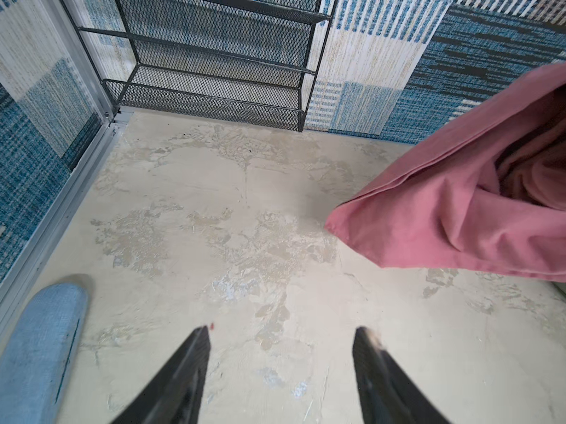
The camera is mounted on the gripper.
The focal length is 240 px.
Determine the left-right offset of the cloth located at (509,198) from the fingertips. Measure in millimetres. Looks like 178 mm right.
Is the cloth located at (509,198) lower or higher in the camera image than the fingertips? The cloth located at (509,198) is higher in the camera image.
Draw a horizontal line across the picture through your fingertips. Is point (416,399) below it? Yes.
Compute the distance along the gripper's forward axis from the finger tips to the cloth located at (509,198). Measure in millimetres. Close to 102 mm.
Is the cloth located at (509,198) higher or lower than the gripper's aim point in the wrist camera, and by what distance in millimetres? A correction of 10 mm up.
